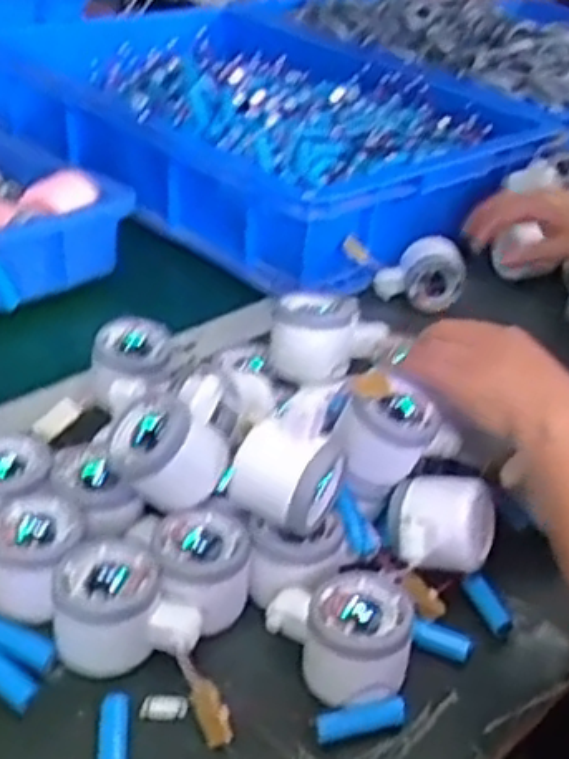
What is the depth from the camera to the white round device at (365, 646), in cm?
55.5
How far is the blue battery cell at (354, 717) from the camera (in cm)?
53.5
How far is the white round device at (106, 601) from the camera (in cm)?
56.0
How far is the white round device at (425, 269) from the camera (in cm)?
96.8
